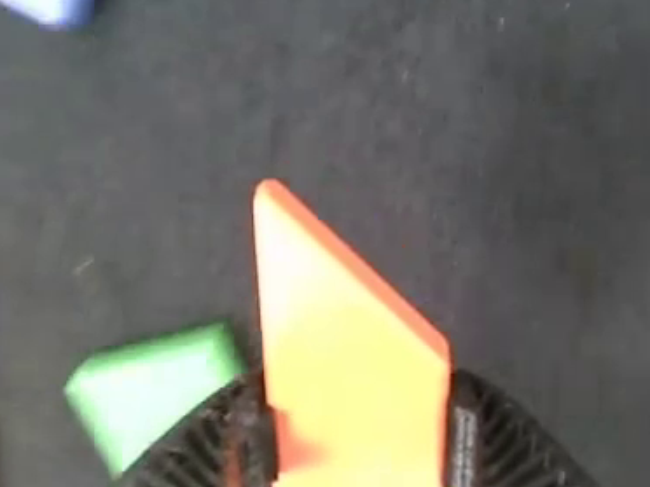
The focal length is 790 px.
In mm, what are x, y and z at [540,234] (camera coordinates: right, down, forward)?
(46, -2, 166)

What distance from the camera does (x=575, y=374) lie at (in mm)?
179

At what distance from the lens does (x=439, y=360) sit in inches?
4.64

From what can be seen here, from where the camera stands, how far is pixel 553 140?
15.9 cm

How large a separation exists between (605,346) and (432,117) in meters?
0.066

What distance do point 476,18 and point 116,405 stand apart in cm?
11.5

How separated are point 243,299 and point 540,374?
71 mm

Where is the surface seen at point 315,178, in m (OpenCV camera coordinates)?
(-0.002, -0.013, 0.167)

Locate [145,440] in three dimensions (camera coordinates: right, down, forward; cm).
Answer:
(-4.2, 4.6, 18.8)

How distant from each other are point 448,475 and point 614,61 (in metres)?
0.085

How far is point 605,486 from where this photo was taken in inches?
7.51

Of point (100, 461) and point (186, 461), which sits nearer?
point (186, 461)

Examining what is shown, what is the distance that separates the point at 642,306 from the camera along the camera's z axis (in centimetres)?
17.0

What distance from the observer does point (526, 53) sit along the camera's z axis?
0.153 metres

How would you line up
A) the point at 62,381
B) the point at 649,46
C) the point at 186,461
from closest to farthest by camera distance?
the point at 186,461, the point at 649,46, the point at 62,381

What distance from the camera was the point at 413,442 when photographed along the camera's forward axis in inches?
4.93

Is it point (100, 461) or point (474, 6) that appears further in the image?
point (100, 461)

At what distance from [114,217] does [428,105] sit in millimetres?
72

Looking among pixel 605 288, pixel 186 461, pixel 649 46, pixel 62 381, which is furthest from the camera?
pixel 62 381

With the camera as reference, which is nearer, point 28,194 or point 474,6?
point 474,6

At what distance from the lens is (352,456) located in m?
0.130

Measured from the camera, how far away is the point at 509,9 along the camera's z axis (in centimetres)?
15.0

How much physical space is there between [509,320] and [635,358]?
0.031m
